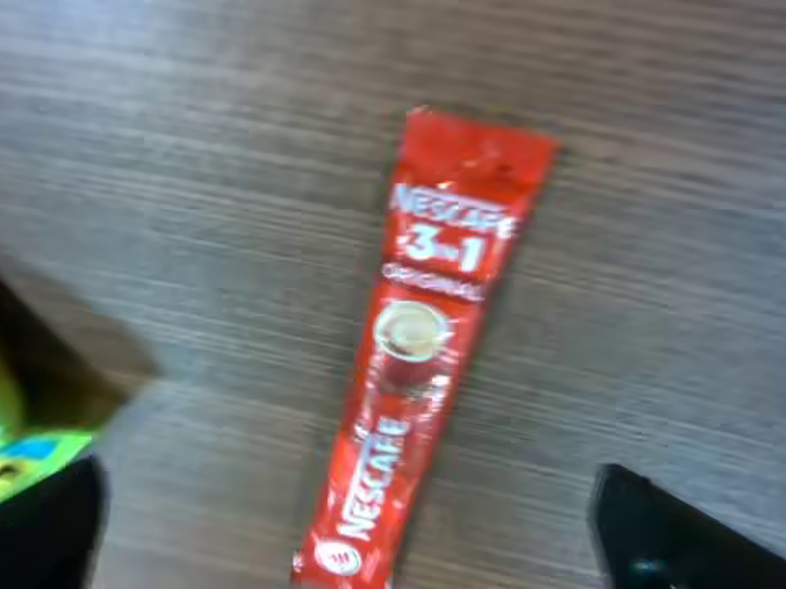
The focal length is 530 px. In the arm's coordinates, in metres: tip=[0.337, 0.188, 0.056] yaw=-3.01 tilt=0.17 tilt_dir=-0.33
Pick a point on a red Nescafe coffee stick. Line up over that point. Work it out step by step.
Red Nescafe coffee stick: at (423, 328)
Spot straight below the gripper: (378, 358)
Offset right in the picture ≈ 0.011 m
Offset up in the picture ≈ 0.009 m
Picture right, in the arm's axes = (cos(yaw), sin(yaw)) = (cos(-3.01), sin(-3.01)) = (-0.991, -0.131)
Picture up, in the arm's axes = (-sin(yaw), cos(yaw)) = (0.131, -0.991)
Move = offset right · picture right + offset up · picture up = 0.011 · (-0.991, -0.131) + 0.009 · (0.131, -0.991) = (-0.010, -0.010) m
Goal = tip + move = (0.337, 0.188) + (-0.010, -0.010) = (0.327, 0.178) m
Length of the move = √((-0.010)² + (-0.010)²) = 0.014 m
Already lined up (within 0.02 m)? 0.014 < 0.02, so yes
